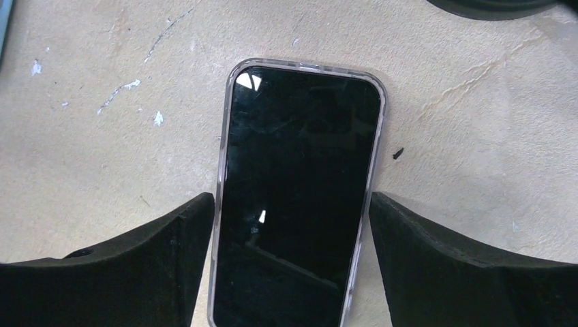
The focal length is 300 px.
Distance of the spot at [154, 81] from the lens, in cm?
15.2 centimeters

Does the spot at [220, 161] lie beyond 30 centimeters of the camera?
Nope

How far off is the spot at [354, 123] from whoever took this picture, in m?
0.143 meters

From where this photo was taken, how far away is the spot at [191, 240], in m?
0.117 meters

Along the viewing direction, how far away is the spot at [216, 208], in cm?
16.0 centimeters

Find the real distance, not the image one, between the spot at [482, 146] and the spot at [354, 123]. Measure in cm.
6.4 centimeters

